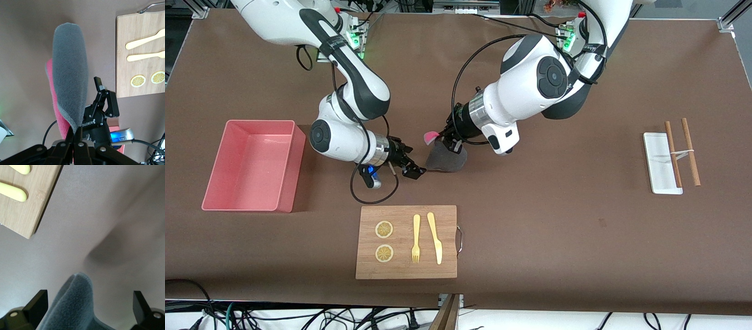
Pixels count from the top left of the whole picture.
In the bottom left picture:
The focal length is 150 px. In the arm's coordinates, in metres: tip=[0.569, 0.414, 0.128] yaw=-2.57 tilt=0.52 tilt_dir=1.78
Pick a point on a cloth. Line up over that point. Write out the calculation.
Cloth: pixel (70, 307)
Spot straight below the gripper: (108, 234)
Gap right in the image ≈ -0.024 m
Gap up in the image ≈ -0.018 m
Image right, in the arm's axes = (cos(yaw), sin(yaw)) = (cos(-2.57), sin(-2.57)) = (-0.841, -0.541)
Image up, in the arm's axes = (-sin(yaw), cos(yaw)) = (0.541, -0.841)
Move = gap right * image right + gap up * image up = -0.024 * (-0.841, -0.541) + (-0.018) * (0.541, -0.841) = (0.010, 0.028) m
Goal = tip + move = (0.569, 0.414) + (0.010, 0.028) = (0.579, 0.442) m
Distance to move = sqrt(0.010^2 + 0.028^2) = 0.030 m
Already lined up (within 0.02 m)? 0.030 >= 0.02, so no
